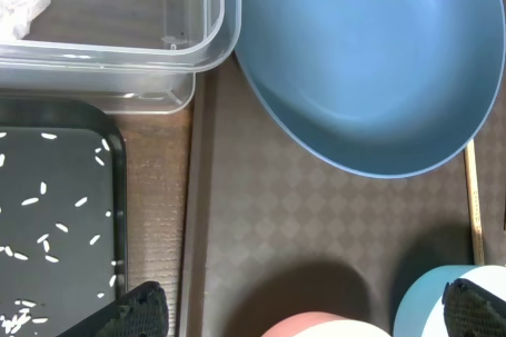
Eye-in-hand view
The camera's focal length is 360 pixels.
Query: To center the gripper on the black tray located at [61, 284], go left or right? Use a full sentence.
Result: In this image, the black tray located at [61, 284] sits on the gripper's left.
Query: How far forward until the jaws are level with the black tray located at [61, 284]? Report lengths in inches. Round it. Use a full sentence.
Result: Looking down the gripper's axis, the fingertips are behind the black tray located at [61, 284] by 3 inches.
